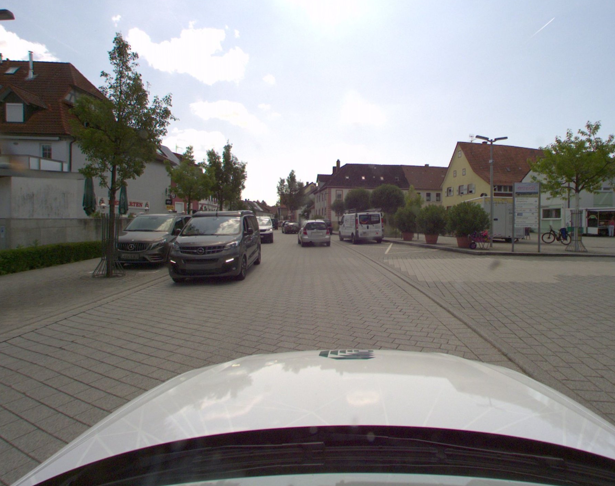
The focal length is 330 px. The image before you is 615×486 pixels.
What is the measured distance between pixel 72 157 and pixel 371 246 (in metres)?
22.6

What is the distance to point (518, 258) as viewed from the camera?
39.0 feet

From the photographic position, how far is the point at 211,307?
6582 millimetres

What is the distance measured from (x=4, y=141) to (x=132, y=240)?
21.8 metres

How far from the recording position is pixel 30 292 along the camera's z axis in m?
8.24

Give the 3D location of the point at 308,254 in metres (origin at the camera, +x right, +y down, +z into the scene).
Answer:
(0.13, 0.52, 16.28)

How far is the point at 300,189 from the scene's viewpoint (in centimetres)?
5857

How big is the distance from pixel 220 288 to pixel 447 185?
47650 mm

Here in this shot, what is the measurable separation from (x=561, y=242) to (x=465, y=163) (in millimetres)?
28908

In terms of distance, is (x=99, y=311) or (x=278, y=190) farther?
(x=278, y=190)

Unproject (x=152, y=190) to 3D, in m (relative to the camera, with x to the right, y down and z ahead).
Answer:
(-14.96, -5.19, 34.10)

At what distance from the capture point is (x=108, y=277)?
10.3 metres

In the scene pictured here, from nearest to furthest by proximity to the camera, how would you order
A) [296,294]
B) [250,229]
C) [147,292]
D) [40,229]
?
[296,294]
[147,292]
[250,229]
[40,229]

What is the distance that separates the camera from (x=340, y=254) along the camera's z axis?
15749mm

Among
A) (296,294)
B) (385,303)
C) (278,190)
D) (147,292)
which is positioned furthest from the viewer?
(278,190)

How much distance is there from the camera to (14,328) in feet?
18.7

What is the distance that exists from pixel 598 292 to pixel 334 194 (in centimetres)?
5091

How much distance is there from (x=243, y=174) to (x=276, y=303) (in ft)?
59.4

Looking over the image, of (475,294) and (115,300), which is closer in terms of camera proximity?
(475,294)

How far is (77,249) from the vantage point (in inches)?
542

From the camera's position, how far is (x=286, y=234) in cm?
3824

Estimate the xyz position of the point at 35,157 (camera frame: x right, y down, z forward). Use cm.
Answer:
(-1888, -600, 2526)

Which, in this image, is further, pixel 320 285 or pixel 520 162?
pixel 520 162
